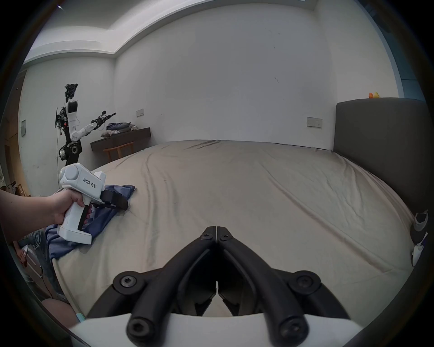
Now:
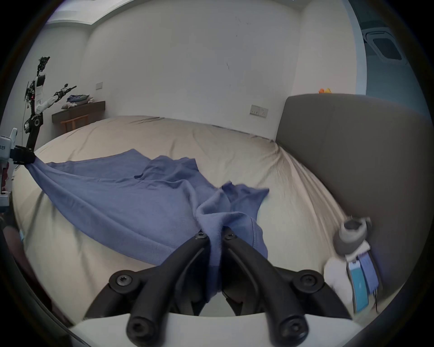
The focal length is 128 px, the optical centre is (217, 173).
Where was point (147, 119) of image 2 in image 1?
[204, 143]
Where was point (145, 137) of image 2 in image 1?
[224, 163]
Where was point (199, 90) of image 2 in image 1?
[253, 108]
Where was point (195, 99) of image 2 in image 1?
[251, 118]
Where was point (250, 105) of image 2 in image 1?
[306, 118]
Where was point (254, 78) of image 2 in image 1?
[302, 89]
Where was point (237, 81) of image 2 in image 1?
[288, 94]
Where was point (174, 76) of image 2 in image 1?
[224, 96]
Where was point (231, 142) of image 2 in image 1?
[307, 160]
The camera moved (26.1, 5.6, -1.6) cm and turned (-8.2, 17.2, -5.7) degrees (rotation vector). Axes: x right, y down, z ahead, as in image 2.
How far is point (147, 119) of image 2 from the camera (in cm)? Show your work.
Match in image 1: (204, 143)
Lens distortion: too large to triangulate
Depth by eye ≈ 108.6 cm
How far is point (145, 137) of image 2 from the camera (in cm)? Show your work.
Match in image 1: (224, 163)
Lens distortion: too large to triangulate
Depth by eye ≈ 64.8 cm
